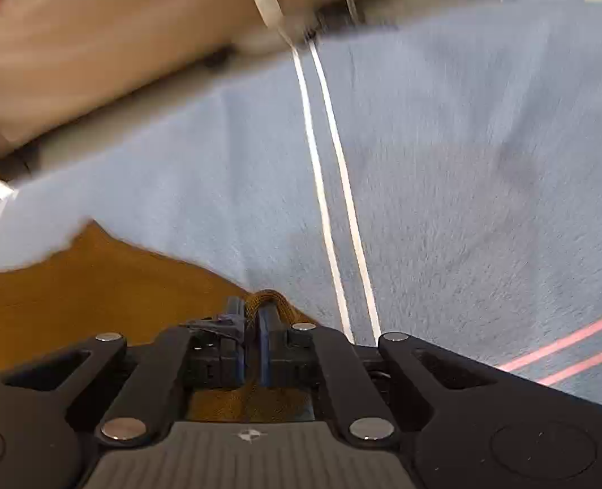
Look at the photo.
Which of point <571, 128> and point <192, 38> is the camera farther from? point <192, 38>
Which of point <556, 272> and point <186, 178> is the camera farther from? point <186, 178>
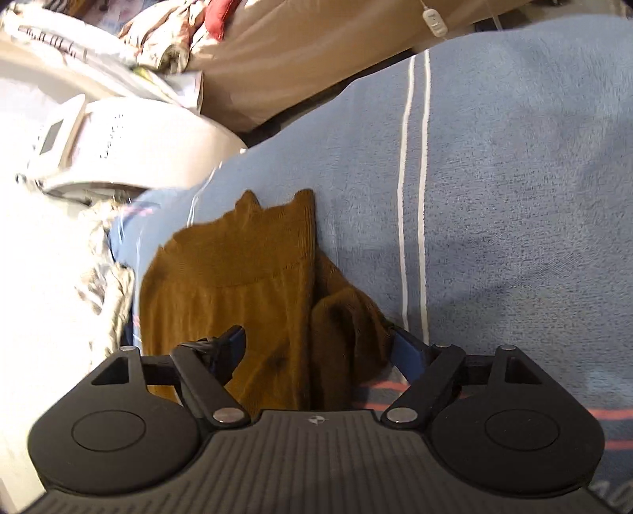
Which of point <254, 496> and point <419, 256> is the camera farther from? point <419, 256>
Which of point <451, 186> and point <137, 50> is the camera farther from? point <137, 50>
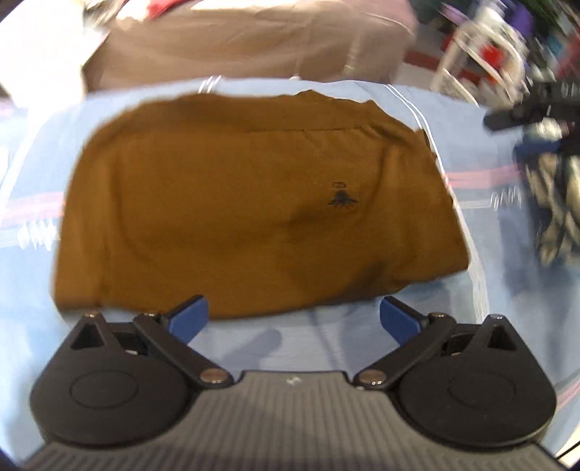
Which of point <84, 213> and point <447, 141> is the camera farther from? point <447, 141>
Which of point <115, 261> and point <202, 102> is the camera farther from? point <202, 102>
